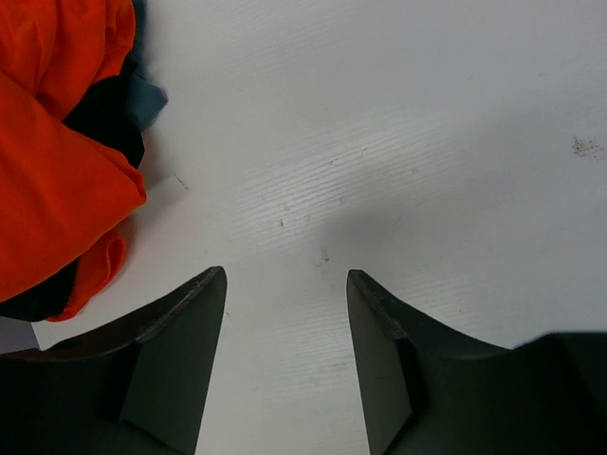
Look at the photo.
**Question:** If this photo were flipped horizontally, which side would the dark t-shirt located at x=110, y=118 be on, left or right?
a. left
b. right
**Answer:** b

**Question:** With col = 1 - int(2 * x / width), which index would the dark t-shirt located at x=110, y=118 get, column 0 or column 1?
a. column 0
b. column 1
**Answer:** b

